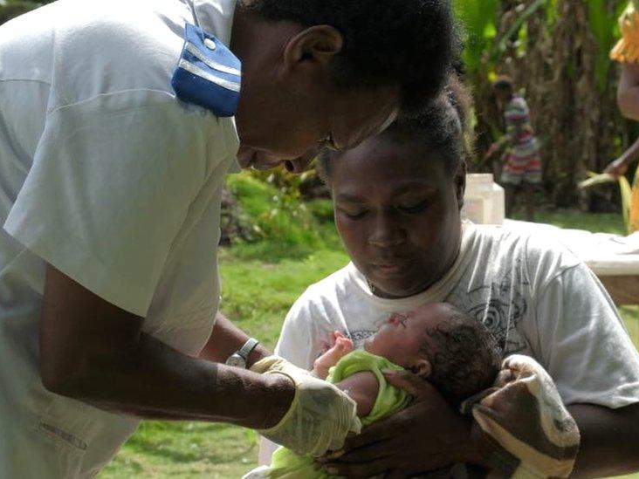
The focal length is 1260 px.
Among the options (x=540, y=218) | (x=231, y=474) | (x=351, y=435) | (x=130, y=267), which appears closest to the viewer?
(x=130, y=267)

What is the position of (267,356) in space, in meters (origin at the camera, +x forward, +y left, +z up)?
(2.53, 0.10, -0.23)

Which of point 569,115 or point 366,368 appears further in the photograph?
point 569,115

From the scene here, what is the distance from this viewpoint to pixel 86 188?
1.66 metres

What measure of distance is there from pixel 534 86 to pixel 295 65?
11.7 m

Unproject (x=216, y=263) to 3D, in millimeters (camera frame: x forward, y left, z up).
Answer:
(1991, 162, -37)

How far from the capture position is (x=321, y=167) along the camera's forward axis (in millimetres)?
2895

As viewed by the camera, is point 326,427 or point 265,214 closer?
point 326,427

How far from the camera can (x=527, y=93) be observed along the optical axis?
13.3m

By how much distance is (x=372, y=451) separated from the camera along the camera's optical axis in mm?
2453

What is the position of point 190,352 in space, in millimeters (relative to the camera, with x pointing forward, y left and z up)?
(2081, 213, -188)

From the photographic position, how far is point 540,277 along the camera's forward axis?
259 centimetres

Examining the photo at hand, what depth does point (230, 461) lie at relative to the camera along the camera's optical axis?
17.3ft

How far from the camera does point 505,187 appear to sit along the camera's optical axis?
12091 millimetres

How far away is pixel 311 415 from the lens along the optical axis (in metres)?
2.05

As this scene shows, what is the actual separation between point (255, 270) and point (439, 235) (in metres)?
6.47

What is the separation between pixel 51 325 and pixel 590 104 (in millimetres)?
11713

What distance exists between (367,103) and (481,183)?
2165mm

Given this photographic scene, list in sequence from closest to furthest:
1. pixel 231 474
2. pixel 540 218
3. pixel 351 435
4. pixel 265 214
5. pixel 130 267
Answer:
pixel 130 267 < pixel 351 435 < pixel 231 474 < pixel 265 214 < pixel 540 218

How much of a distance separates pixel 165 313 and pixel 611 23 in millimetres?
9574

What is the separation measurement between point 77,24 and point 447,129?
1.18 meters

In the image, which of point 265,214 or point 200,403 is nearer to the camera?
point 200,403

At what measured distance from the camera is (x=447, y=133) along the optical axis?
9.12 ft
